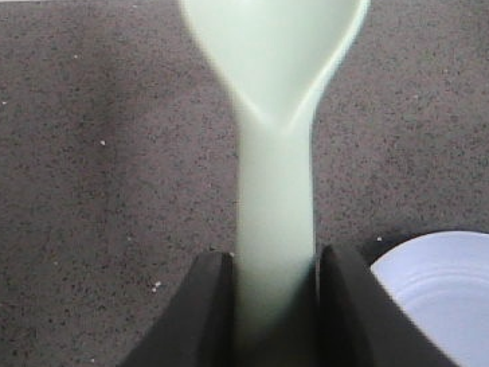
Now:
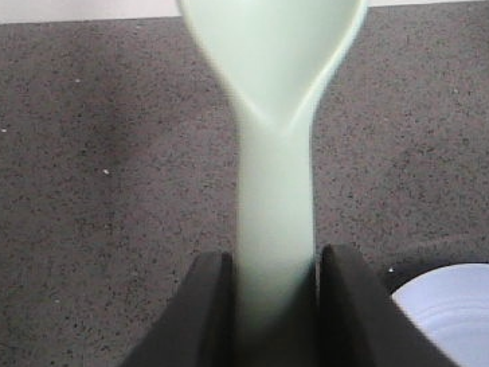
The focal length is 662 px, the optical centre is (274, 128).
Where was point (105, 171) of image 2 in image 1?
[102, 142]
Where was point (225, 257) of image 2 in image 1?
on the gripper
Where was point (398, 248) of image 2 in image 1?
[386, 218]
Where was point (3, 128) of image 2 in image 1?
[3, 100]
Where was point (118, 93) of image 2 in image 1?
[116, 68]
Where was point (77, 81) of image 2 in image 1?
[75, 56]
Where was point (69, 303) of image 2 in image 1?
[66, 265]
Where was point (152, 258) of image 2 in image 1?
[147, 225]
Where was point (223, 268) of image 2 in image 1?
on the gripper
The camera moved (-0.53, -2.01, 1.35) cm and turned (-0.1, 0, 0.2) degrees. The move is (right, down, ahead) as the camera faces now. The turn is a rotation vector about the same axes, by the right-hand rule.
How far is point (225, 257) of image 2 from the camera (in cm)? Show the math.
Match in image 1: it moves with the camera, so can't triangulate
Depth ≈ 11.0 cm
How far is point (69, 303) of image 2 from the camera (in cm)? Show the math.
Match in image 1: (66, 265)
Lens distortion: small
With the camera's turn undone = (66, 265) rotated by (0.1, 0, -0.2) degrees = (67, 265)
Disparity in y = 265 − 303 = -38 px
Pixels from centre = 265 − 128 = 137 px
Depth = (focal length × move down − pixels from centre × move ahead) ÷ disparity = (662 × (-2.01) − 137 × 1.35) ÷ (-38) = (-1330.62 − 184.95) ÷ (-38) = -1515.57 ÷ (-38) = 39.9 cm
